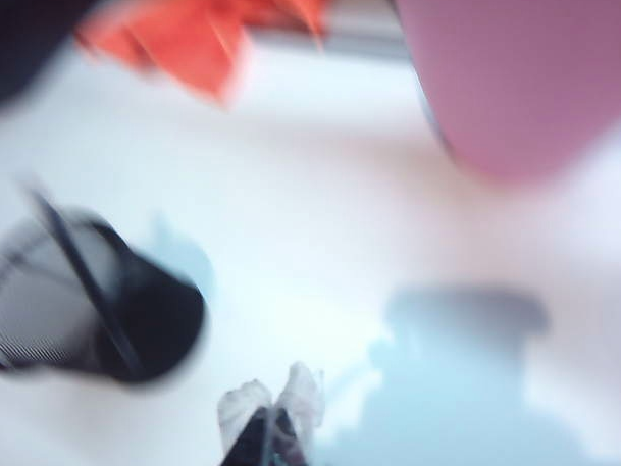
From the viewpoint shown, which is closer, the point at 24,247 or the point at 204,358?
the point at 24,247

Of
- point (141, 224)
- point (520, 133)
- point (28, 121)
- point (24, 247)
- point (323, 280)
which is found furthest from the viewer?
point (28, 121)

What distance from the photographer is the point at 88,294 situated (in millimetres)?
243

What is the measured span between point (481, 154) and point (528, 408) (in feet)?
0.47

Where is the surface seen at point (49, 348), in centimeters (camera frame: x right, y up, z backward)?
(-12.7, -5.6, -22.8)

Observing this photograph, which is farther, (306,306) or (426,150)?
(426,150)

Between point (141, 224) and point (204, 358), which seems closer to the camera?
point (204, 358)

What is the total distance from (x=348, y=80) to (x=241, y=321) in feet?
0.67

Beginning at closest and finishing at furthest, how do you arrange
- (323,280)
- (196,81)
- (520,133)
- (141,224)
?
1. (520,133)
2. (323,280)
3. (141,224)
4. (196,81)

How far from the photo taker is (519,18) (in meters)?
0.16

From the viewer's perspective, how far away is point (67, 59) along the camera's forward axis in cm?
48.5

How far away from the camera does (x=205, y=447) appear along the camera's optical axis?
0.28m

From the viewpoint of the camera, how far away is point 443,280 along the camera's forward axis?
10.91 inches

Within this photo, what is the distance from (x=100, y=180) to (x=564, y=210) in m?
0.35

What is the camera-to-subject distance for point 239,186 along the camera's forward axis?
13.84 inches

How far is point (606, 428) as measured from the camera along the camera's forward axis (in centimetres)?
22.4

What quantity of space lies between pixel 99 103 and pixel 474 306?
1.237ft

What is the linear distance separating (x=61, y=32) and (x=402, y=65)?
0.36 metres

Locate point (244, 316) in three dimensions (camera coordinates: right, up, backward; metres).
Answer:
(-0.043, -0.055, -0.304)

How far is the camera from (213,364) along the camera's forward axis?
29.6cm

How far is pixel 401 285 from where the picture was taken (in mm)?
283

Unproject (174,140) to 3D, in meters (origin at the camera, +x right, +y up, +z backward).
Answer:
(-0.114, 0.078, -0.391)

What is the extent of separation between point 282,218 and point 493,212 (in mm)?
139
